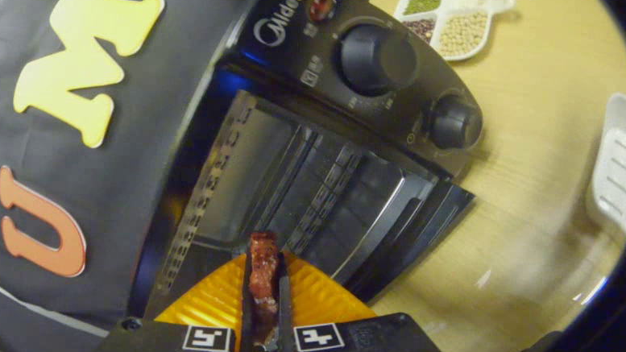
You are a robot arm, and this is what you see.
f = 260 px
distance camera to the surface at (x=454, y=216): 0.16 m
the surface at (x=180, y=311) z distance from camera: 0.08 m
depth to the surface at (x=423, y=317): 0.16 m
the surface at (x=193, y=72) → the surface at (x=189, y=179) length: 0.42 m
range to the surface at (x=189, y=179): 0.10 m
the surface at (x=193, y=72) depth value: 0.41 m
